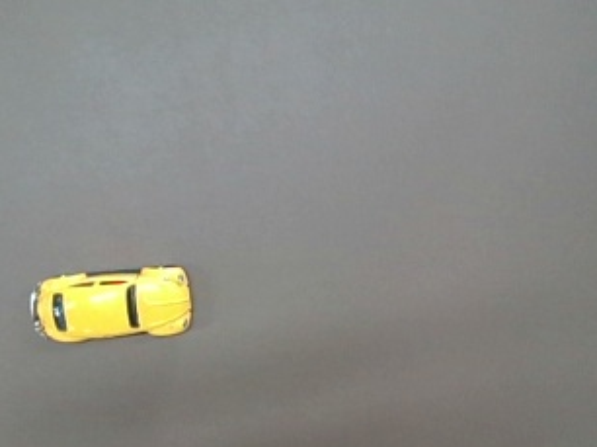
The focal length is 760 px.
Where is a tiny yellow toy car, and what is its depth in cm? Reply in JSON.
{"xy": [112, 305], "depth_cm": 50.6}
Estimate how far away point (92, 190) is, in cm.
52.3
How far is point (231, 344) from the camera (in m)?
0.547
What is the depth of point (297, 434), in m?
0.562
